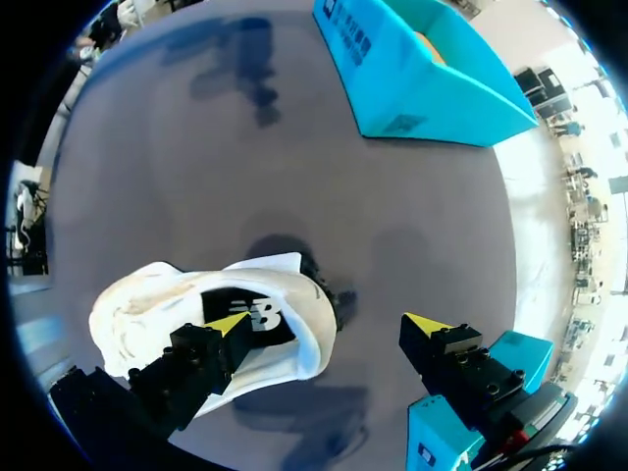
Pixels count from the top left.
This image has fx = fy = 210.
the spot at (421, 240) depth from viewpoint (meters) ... 0.244
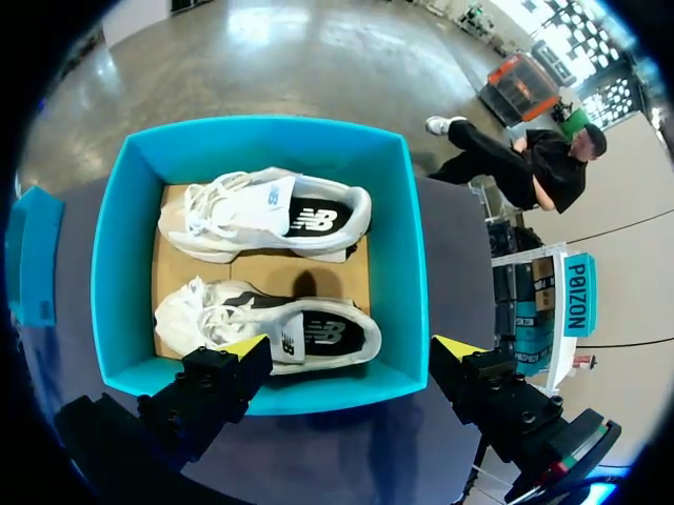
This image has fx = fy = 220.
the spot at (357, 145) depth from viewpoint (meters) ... 0.252
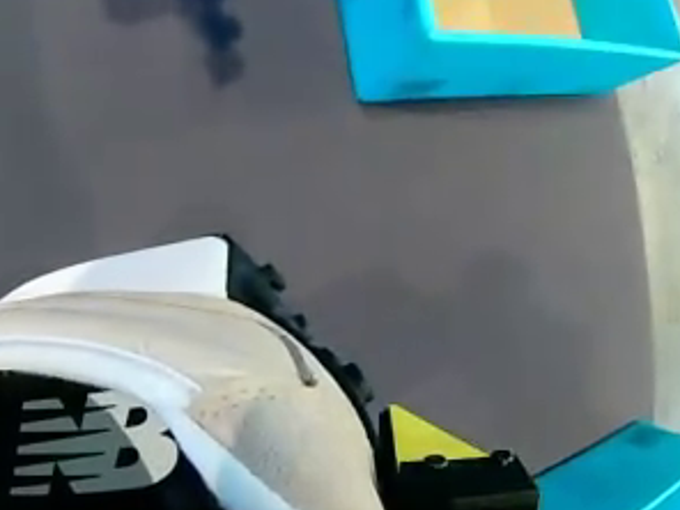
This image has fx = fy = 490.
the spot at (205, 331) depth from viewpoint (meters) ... 0.089
